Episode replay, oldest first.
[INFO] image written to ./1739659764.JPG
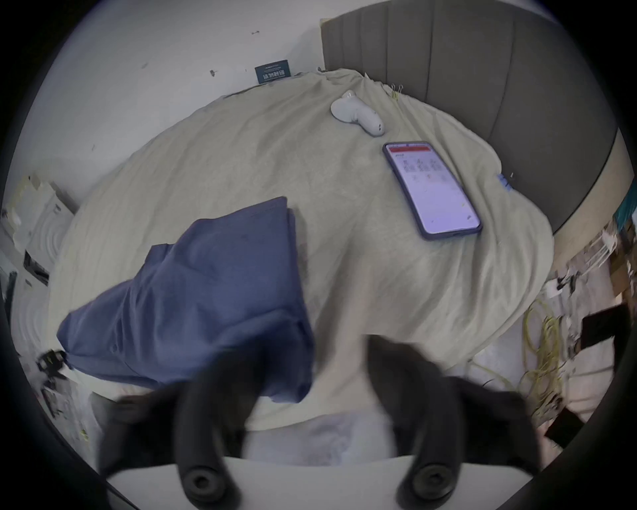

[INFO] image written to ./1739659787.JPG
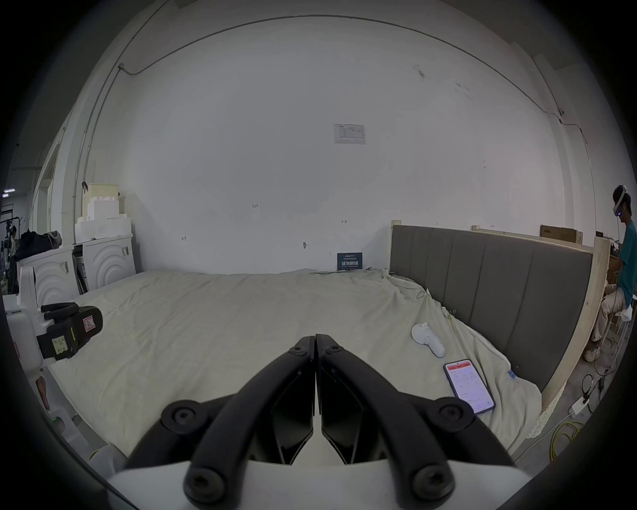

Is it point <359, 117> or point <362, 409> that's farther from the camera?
Point <359, 117>
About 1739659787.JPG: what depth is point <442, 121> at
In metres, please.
1.080 m
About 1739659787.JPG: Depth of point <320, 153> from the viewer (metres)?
1.165 m
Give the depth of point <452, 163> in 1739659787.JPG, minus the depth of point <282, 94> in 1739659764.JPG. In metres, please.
0.745 m
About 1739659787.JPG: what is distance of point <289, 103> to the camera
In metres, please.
1.085 m
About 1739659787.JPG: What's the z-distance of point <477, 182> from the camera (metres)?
1.178 m
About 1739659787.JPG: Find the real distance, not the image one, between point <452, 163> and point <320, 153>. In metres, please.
1.070 m
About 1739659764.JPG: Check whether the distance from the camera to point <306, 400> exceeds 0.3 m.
Nope
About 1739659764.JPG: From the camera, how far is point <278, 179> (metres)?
0.230 m
